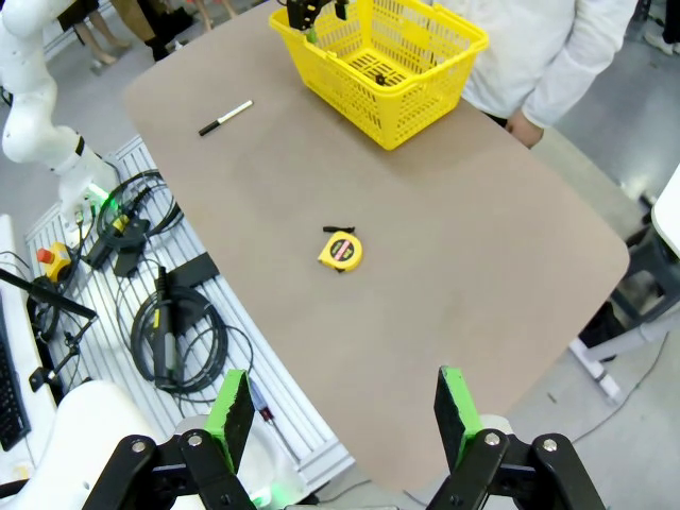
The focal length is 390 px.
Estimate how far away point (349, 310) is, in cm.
60.4
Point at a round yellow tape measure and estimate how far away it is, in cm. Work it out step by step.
Position in the image: (341, 254)
Endpoints: (339, 271), (341, 229)
Apparent span = √((341 − 339)² + (271 − 229)²) = 42 px
Actual span ≈ 7.0 cm
Distance from the camera = focal length × actual span / apparent span = 390 × 7.0 / 42 = 65.0 cm
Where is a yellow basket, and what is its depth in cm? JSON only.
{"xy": [411, 47], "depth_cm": 71.5}
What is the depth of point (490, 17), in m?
0.593
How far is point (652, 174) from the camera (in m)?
1.412
